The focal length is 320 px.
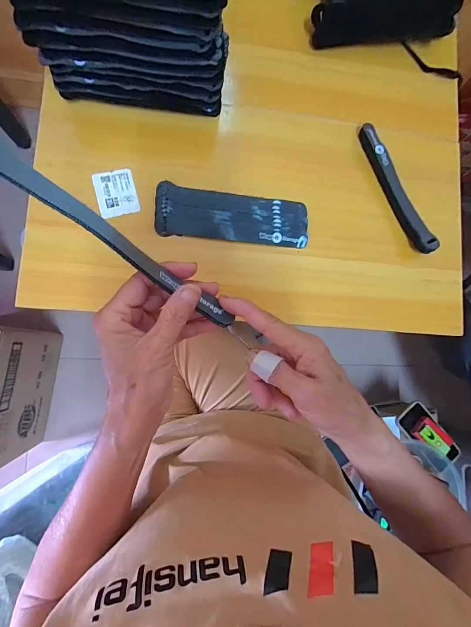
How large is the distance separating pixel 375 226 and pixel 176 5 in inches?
13.77

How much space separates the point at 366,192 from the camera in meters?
0.463

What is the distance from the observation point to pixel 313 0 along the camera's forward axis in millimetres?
476

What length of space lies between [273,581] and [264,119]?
19.76 inches

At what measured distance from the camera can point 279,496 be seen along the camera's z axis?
0.268m

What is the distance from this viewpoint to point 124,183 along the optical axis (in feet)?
1.355

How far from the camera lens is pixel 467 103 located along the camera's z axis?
2.507 ft

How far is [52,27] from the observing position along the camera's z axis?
0.329 m

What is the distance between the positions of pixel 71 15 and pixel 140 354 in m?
0.357

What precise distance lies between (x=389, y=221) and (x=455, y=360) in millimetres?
415

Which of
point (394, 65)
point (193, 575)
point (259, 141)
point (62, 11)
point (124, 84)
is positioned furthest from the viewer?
point (394, 65)

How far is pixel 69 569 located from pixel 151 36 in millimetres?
504

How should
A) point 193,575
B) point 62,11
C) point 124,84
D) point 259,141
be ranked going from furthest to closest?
point 259,141 > point 124,84 > point 62,11 > point 193,575

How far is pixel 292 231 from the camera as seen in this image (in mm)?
432

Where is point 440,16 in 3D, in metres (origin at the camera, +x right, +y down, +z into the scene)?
(0.299, -0.435, 0.468)

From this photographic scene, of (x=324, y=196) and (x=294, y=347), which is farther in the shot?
(x=324, y=196)

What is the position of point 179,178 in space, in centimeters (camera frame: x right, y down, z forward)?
(-7.3, -17.7, 41.9)

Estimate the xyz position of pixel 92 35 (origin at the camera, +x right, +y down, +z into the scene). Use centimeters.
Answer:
(-15.1, -29.4, 33.8)

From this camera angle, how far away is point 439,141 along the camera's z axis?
1.611 ft

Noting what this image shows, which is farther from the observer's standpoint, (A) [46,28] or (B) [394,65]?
(B) [394,65]

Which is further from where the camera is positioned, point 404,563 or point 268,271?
point 268,271

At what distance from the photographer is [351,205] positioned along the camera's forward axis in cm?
46.1

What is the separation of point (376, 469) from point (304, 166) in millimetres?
381
